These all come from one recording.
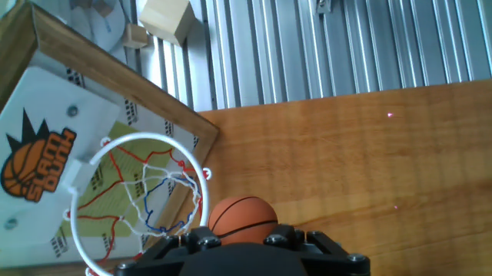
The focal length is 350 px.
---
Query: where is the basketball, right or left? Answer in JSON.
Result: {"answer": "left"}
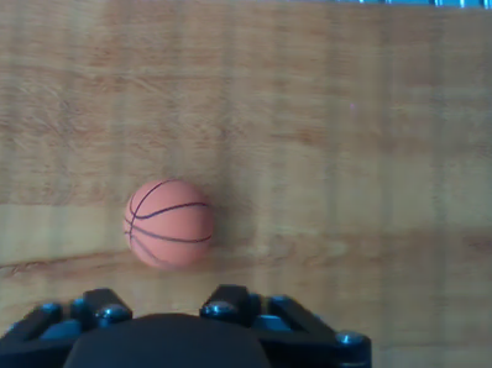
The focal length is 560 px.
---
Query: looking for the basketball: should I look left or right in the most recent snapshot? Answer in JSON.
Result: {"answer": "left"}
